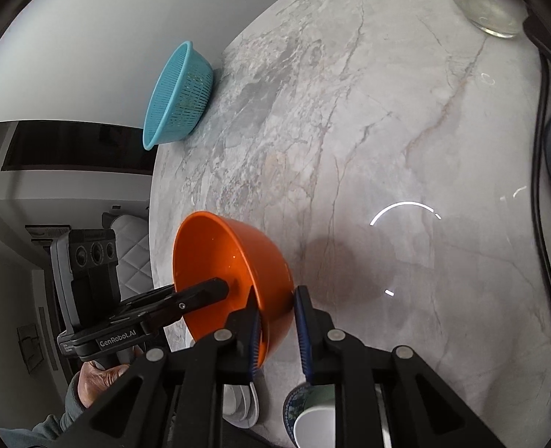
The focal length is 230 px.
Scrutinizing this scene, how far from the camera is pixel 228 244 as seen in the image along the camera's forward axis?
0.172 metres

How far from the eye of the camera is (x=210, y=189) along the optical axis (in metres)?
0.356

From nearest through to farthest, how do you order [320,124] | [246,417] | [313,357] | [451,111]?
[313,357]
[451,111]
[320,124]
[246,417]

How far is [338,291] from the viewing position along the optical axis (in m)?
0.189

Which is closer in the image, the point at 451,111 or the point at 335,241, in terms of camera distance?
the point at 451,111

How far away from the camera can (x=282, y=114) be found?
24.6cm

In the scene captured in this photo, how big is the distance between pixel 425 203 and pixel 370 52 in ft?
0.521

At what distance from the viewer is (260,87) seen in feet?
0.917

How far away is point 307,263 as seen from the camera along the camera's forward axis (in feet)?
0.707

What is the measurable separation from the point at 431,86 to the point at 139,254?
1027 mm

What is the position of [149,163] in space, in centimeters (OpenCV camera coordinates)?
(-202.7, -98.7, 315.4)

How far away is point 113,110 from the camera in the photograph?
826 millimetres

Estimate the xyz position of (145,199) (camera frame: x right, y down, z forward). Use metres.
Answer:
(-1.291, -0.252, 1.969)

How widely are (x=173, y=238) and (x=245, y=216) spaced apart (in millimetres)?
278

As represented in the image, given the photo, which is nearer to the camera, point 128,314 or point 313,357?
point 313,357

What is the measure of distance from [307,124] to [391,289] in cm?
17.8

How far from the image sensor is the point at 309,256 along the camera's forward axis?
214 mm

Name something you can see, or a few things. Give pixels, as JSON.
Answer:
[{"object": "plain white wall", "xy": [91, 34]}]
